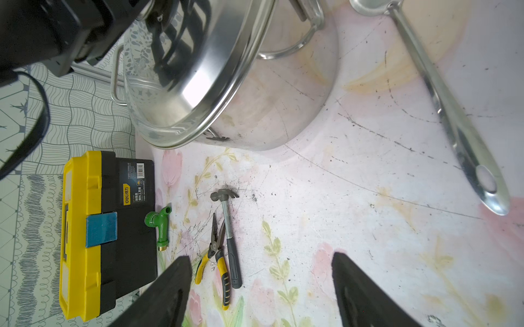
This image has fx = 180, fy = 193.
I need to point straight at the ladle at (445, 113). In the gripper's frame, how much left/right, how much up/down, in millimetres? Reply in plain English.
The sideways and vertical offset from the gripper's axis to the ladle at (445, 113) is 186 mm right and 44 mm up.
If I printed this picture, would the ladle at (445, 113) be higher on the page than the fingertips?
Yes.
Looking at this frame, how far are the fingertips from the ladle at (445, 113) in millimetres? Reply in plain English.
The ladle at (445, 113) lies roughly 228 mm from the fingertips.
